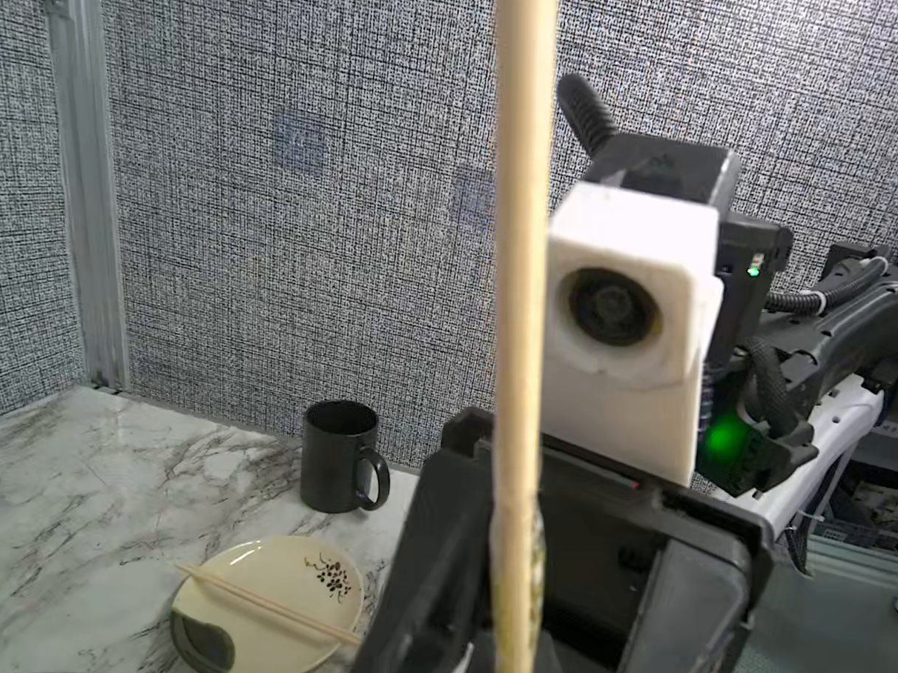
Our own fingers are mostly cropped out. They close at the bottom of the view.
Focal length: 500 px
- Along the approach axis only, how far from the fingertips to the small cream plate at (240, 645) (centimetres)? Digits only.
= 19.7
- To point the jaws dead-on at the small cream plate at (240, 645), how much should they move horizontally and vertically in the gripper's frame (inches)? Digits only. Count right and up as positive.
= (-8.1, -10.5)
